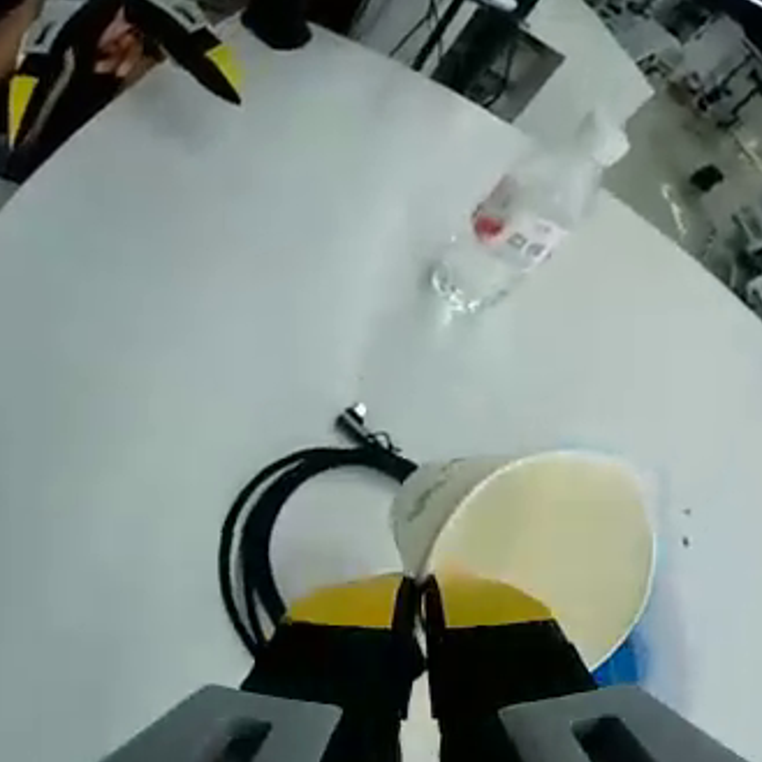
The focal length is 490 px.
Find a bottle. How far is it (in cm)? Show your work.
Pixel: (538, 202)
Edge pixels: (496, 183), (560, 241)
Size in pixels = √((560 − 496)² + (241 − 183)²) = 86 px
Actual size ≈ 5.4 cm
Distance = focal length × actual size / size in pixels = 490 × 5.4 / 86 = 30.8 cm
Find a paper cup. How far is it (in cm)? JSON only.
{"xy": [547, 522], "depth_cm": 12.5}
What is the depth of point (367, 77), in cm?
50.1
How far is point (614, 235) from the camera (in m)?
0.602
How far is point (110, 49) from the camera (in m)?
0.269
